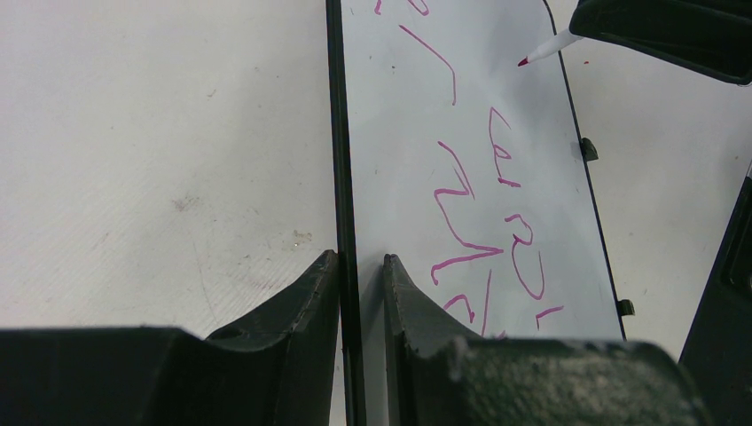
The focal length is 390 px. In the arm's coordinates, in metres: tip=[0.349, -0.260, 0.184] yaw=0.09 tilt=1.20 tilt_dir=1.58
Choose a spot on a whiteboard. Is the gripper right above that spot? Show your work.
Whiteboard: at (473, 195)
Spot straight below the gripper: (360, 261)
Gap right in the image ≈ 0.066 m
Gap up in the image ≈ 0.044 m
Image right, in the arm's axes = (cos(yaw), sin(yaw)) = (cos(0.09), sin(0.09)) = (0.996, 0.090)
Image up, in the arm's axes = (-sin(yaw), cos(yaw)) = (-0.090, 0.996)
Move = gap right × image right + gap up × image up = 0.066 × (0.996, 0.090) + 0.044 × (-0.090, 0.996) = (0.062, 0.050) m
Target = tip + move = (0.349, -0.260) + (0.062, 0.050) = (0.411, -0.210) m
Distance to move = √(0.062² + 0.050²) = 0.080 m
Lined up (within 0.02 m)? 0.080 ≥ 0.02, so no
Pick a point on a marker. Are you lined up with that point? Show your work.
Marker: at (565, 37)
Spot straight below the gripper: (360, 261)
Gap right in the image ≈ 0.110 m
Gap up in the image ≈ 0.126 m
Image right, in the arm's axes = (cos(yaw), sin(yaw)) = (cos(0.09), sin(0.09)) = (0.996, 0.090)
Image up, in the arm's axes = (-sin(yaw), cos(yaw)) = (-0.090, 0.996)
Move = gap right × image right + gap up × image up = 0.110 × (0.996, 0.090) + 0.126 × (-0.090, 0.996) = (0.098, 0.135) m
Target = tip + move = (0.349, -0.260) + (0.098, 0.135) = (0.447, -0.125) m
Distance to move = √(0.098² + 0.135²) = 0.167 m
Lined up (within 0.02 m)? 0.167 ≥ 0.02, so no
